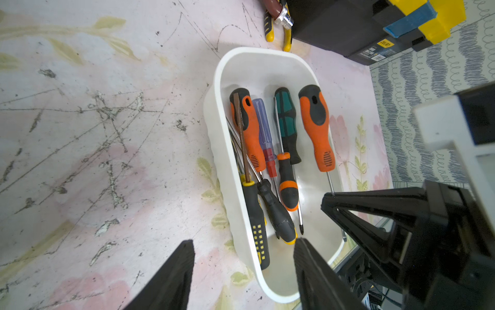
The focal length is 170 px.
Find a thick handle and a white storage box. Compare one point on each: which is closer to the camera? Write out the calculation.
Thick handle: at (313, 105), depth: about 17.1 cm
White storage box: at (260, 70), depth: about 22.7 cm
Depths: 17.1 < 22.7
Closer to the camera: thick handle
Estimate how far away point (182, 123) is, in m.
0.20
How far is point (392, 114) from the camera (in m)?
0.56
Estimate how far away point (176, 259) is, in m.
0.08
